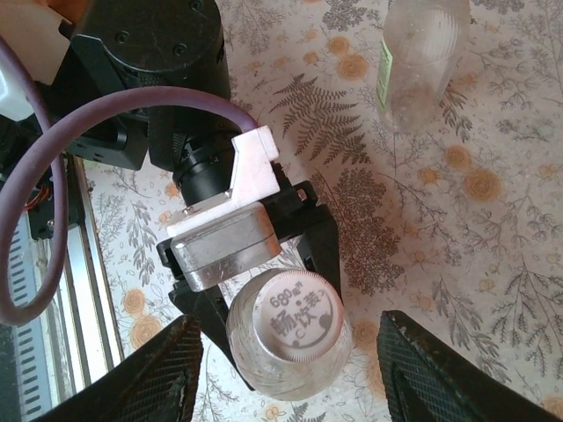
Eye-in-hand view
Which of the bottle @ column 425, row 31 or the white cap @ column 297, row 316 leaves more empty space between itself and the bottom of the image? The bottle
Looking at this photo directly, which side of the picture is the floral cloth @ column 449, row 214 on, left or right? Right
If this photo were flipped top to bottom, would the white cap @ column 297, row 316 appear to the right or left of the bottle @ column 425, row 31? Left
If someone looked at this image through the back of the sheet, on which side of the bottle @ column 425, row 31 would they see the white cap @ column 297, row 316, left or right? Right
